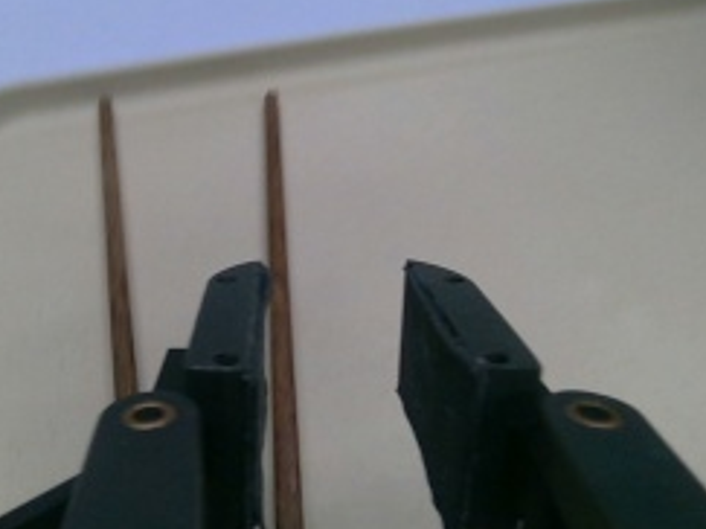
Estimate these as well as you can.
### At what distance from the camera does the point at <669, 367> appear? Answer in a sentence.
Relative to the camera, the point at <669, 367> sits at a depth of 19 centimetres.

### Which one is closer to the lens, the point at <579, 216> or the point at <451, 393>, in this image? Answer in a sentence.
Between the point at <579, 216> and the point at <451, 393>, the one that comes first in depth is the point at <451, 393>.

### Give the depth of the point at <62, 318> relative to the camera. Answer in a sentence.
From where the picture was taken, the point at <62, 318> is about 16 centimetres away.

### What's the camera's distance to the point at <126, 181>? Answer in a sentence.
The depth of the point at <126, 181> is 20 centimetres.

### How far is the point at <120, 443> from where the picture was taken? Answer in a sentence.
The z-distance from the camera to the point at <120, 443> is 6 centimetres.

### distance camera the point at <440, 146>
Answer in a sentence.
The scene depth at the point at <440, 146> is 23 centimetres.

